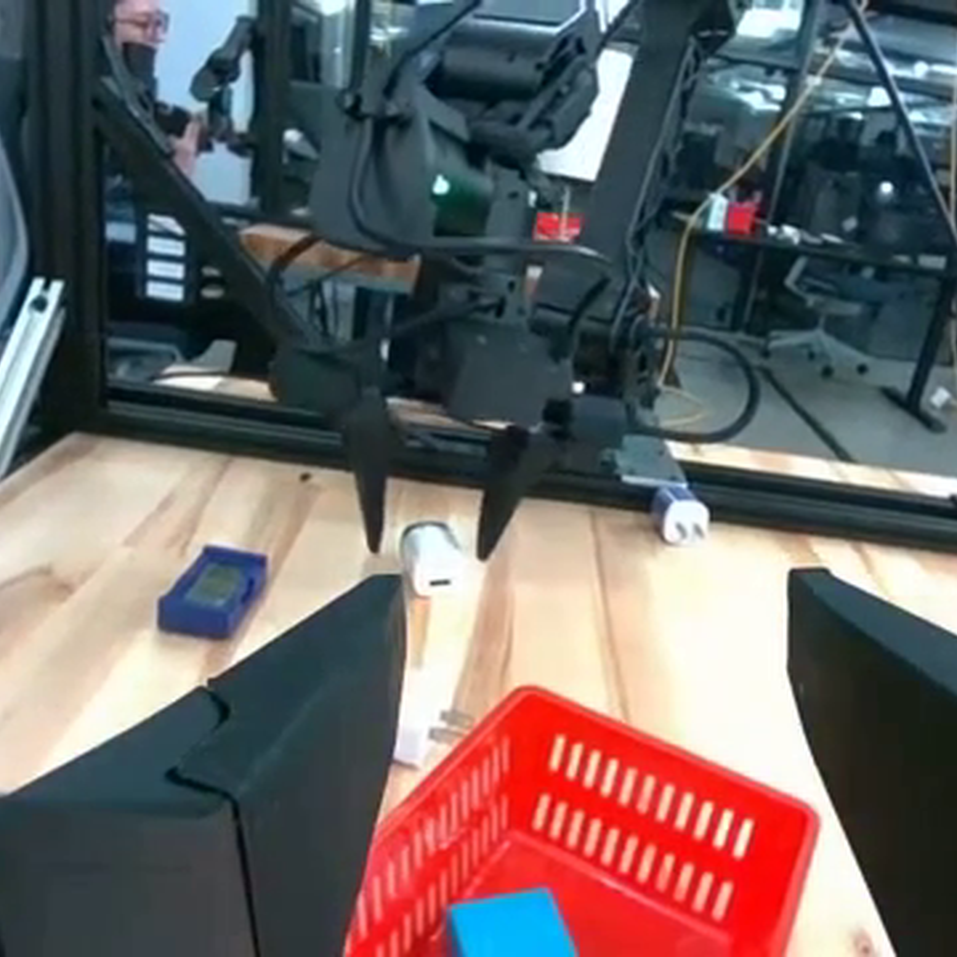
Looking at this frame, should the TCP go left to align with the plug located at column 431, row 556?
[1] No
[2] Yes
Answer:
[2]
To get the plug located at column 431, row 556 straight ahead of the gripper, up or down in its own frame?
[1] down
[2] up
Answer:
[1]
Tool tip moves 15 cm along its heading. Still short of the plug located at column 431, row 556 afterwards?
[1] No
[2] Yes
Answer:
[2]
